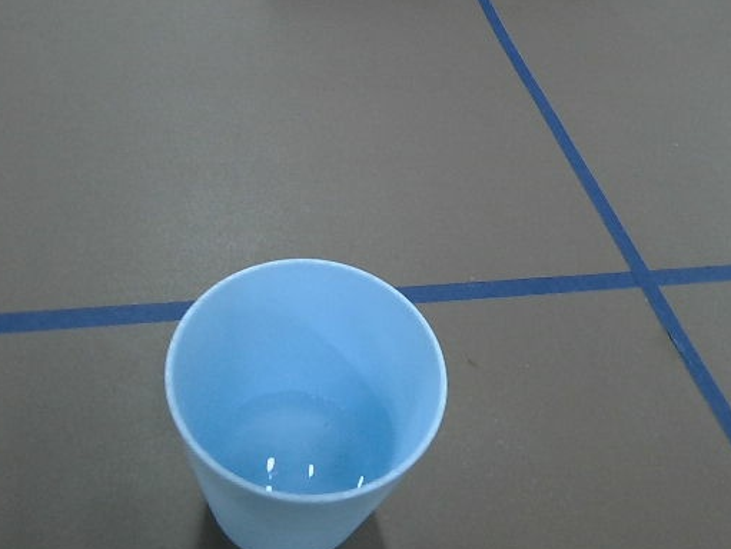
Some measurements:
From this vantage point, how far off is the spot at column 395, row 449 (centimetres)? Approximately 21.3 centimetres.
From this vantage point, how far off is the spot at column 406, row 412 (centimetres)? Approximately 20.9 centimetres.
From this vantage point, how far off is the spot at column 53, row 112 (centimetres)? Approximately 35.0 centimetres.
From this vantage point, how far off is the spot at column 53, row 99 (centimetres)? Approximately 35.5 centimetres.
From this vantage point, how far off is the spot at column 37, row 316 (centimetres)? Approximately 27.0 centimetres.
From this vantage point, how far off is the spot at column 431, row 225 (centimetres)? Approximately 34.1 centimetres.
